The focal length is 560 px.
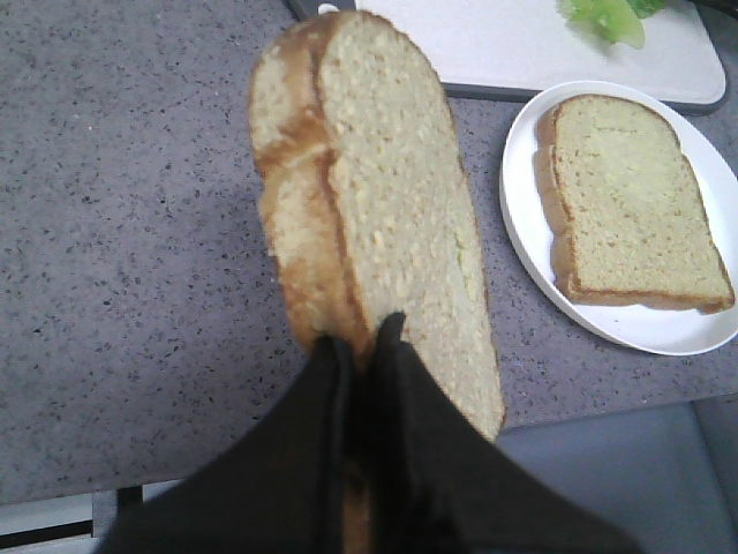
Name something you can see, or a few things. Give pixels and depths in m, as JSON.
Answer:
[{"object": "bread", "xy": [381, 231], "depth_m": 0.129}, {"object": "grey desk", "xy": [128, 290], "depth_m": 0.258}]

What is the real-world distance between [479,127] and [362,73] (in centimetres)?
24.2

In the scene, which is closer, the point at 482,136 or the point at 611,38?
the point at 482,136

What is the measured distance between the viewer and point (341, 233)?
0.115 m

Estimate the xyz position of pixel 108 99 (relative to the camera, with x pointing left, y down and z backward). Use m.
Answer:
(0.134, -0.077, -0.292)

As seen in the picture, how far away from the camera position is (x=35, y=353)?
23.7cm

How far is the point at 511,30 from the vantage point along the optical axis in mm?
397

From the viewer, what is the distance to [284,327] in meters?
0.273

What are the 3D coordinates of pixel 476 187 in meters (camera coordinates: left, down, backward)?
(-0.064, -0.039, -0.342)

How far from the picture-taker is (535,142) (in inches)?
14.31

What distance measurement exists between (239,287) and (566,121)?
0.736ft

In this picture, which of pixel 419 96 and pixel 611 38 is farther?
pixel 611 38

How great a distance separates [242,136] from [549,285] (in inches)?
7.28

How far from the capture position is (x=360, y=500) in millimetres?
112

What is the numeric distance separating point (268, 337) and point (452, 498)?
0.697 feet

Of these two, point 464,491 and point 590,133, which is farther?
point 590,133

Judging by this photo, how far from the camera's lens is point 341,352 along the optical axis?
11.2 cm

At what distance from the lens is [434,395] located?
0.315 feet
